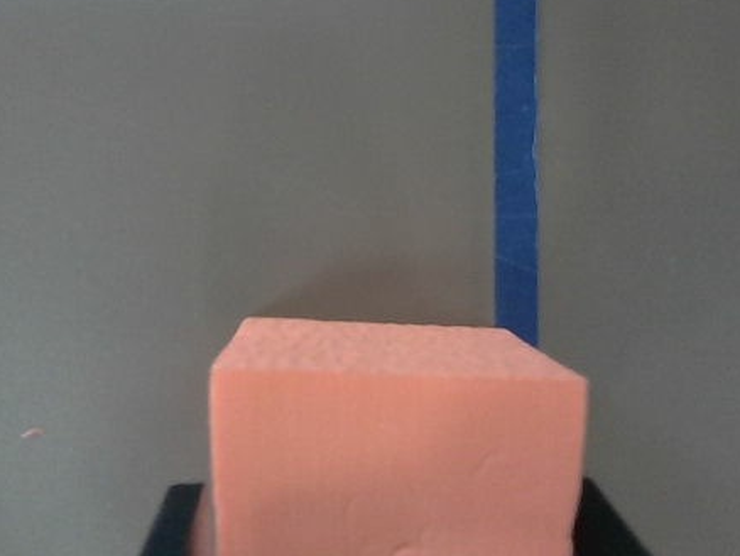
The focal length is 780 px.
Prompt: wrist cam: the orange block above or below the jaws' center line, how far
Response: 25 millimeters up

